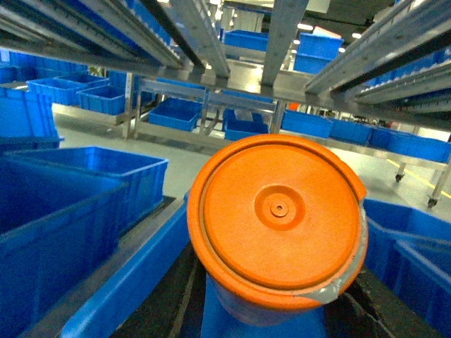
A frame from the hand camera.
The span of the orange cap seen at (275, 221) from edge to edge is 4 centimeters.
